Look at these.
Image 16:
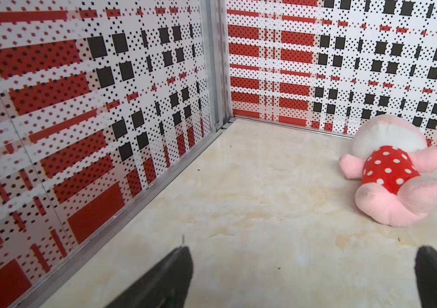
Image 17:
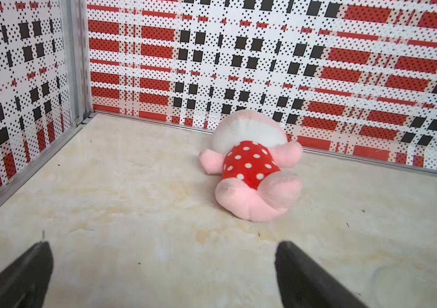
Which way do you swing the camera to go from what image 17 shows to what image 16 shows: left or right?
left
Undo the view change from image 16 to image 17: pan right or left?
left
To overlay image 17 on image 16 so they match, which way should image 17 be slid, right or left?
right
